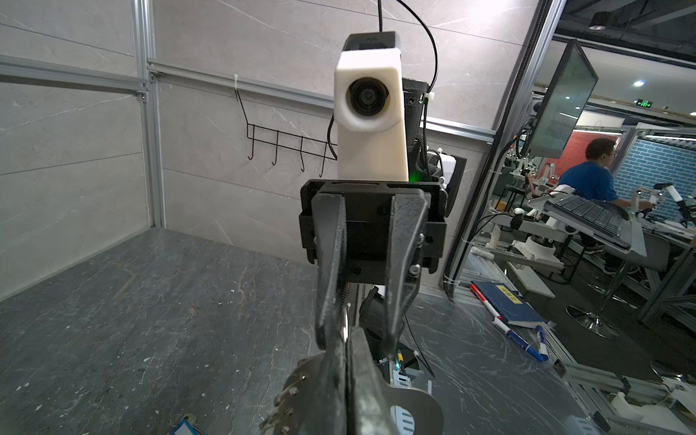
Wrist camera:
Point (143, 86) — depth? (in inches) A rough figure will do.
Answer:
28 inches
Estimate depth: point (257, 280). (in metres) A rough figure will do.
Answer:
0.68 metres
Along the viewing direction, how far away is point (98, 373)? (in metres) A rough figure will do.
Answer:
0.41 metres
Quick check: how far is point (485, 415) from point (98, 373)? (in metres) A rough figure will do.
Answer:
0.69 metres
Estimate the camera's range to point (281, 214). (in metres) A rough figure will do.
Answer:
0.82 metres
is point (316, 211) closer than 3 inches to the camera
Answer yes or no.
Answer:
no
